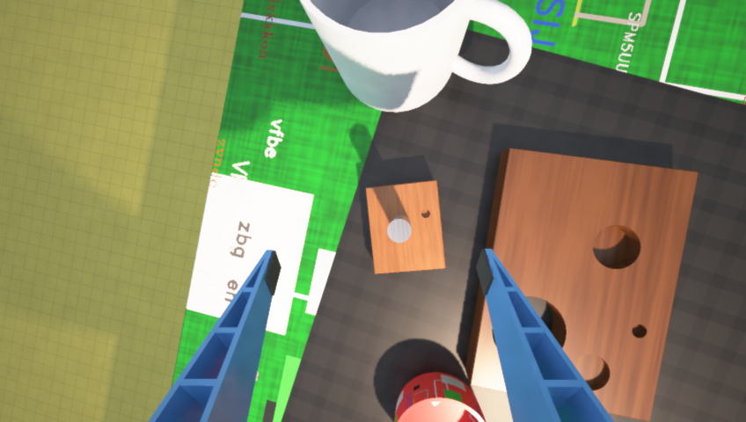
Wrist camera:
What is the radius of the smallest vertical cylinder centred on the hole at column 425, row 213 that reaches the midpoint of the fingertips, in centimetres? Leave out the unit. 2.9
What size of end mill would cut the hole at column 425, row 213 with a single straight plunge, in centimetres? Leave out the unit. 0.6
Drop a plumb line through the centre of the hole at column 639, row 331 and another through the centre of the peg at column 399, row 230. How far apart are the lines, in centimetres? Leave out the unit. 16.6
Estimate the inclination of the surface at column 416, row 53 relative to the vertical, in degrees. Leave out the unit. 0
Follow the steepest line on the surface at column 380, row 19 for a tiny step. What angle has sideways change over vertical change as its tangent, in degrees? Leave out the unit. 90
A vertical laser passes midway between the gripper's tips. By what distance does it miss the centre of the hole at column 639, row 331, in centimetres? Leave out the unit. 17.0
